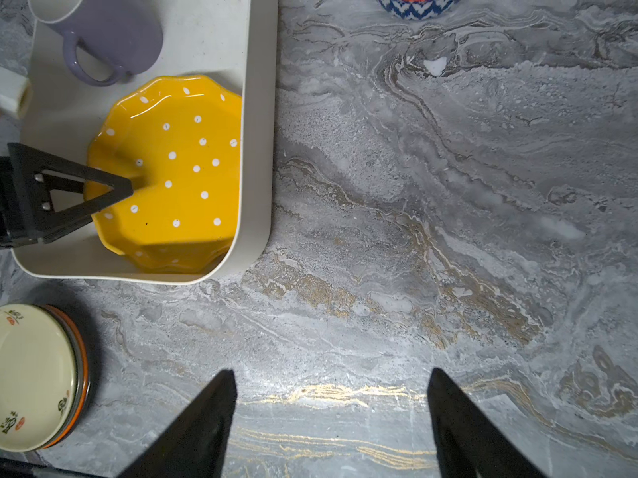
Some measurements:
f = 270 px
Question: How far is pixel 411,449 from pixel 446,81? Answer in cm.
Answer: 32.1 cm

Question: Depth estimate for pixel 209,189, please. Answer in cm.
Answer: 29.6 cm

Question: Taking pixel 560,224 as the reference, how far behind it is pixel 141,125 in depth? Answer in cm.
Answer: 10.5 cm

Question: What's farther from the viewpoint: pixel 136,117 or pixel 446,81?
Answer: pixel 136,117

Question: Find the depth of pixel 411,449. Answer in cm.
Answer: 23.7 cm

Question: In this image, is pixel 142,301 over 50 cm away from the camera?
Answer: no

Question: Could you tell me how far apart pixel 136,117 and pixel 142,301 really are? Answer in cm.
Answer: 20.5 cm

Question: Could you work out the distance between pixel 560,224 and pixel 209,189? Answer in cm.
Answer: 33.5 cm

